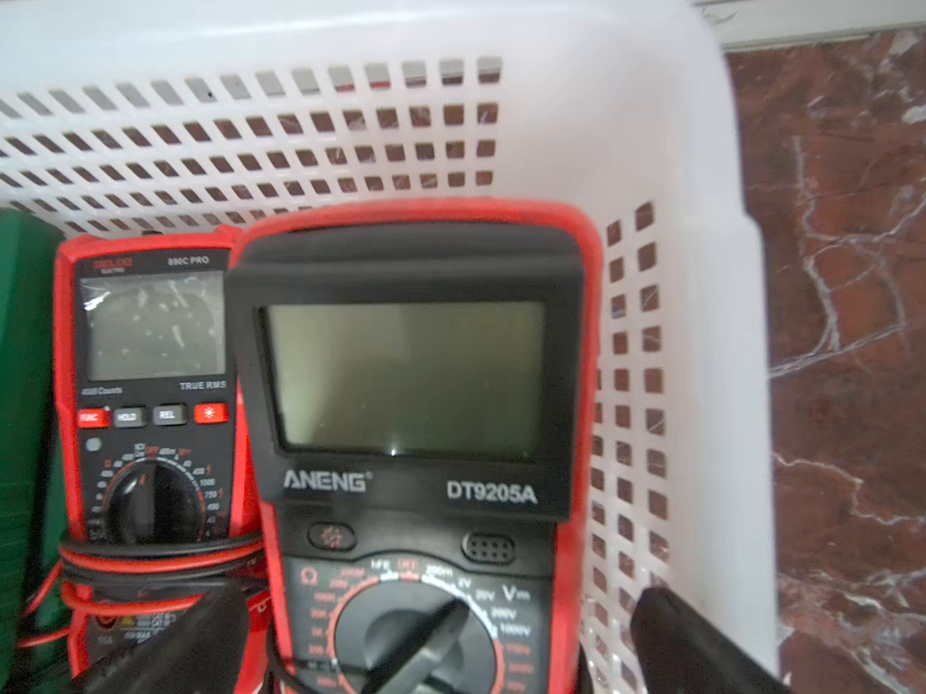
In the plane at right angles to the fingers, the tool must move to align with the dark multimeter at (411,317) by 0.6 cm to the left and 5.6 cm up.
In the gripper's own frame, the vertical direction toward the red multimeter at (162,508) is down.
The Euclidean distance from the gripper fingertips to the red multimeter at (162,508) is 11.7 cm.
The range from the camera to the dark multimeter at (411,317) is 9.3 cm.
